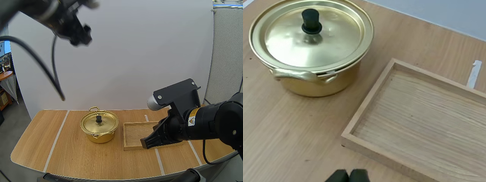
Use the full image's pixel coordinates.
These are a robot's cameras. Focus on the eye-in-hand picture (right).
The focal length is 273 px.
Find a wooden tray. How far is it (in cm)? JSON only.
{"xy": [449, 129], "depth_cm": 37.4}
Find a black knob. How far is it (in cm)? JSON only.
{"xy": [311, 20], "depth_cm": 35.8}
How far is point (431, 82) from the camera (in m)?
0.418
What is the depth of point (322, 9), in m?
0.414
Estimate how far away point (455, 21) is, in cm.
50.2
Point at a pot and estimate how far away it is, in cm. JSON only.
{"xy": [312, 80], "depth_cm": 33.0}
